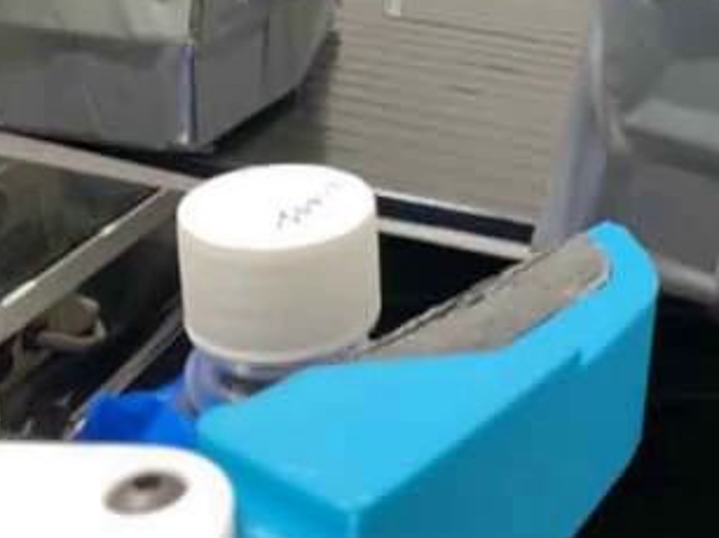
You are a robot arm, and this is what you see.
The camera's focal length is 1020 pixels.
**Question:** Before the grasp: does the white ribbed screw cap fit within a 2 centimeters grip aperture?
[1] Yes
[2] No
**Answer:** [2]

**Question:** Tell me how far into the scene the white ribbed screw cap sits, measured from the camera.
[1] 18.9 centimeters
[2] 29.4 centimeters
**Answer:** [1]

